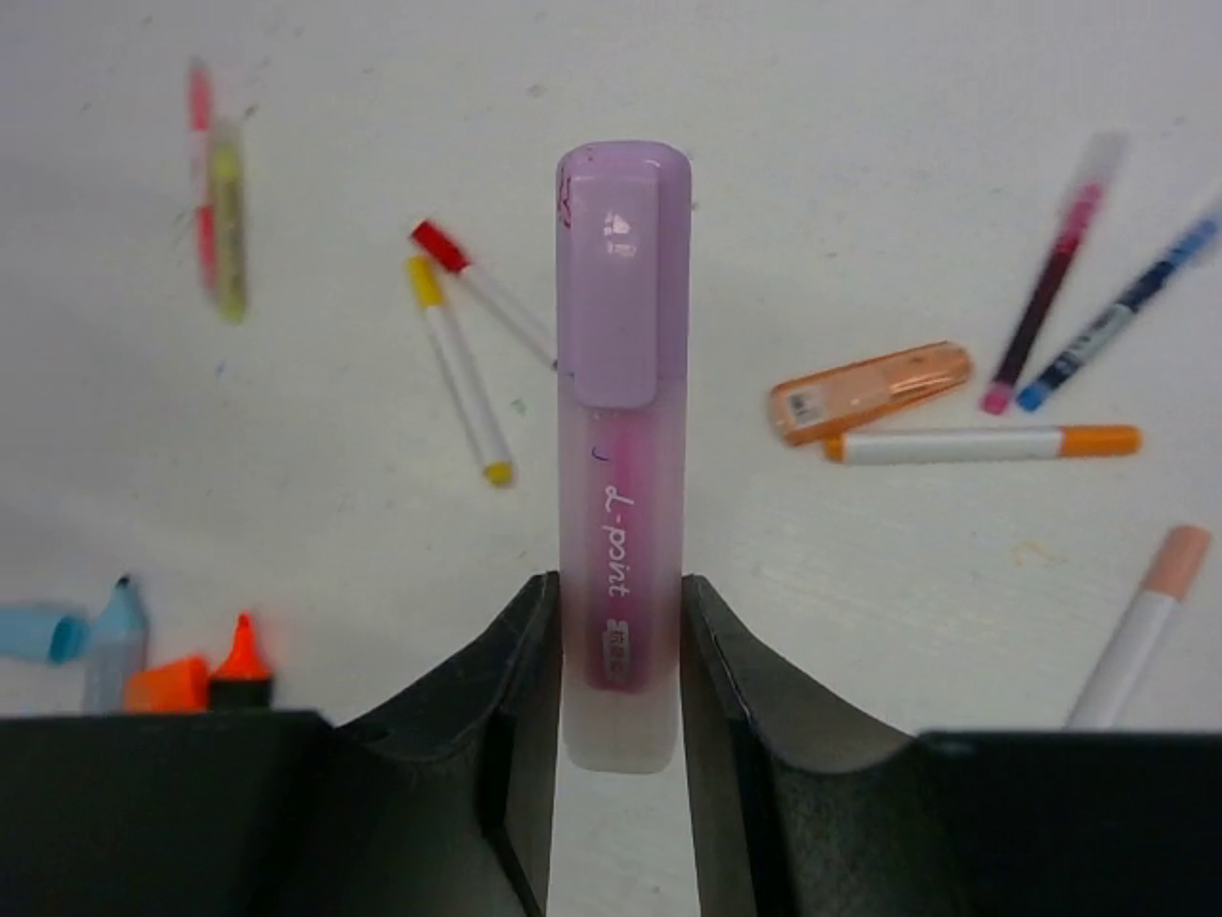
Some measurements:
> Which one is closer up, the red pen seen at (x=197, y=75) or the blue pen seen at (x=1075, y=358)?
The blue pen.
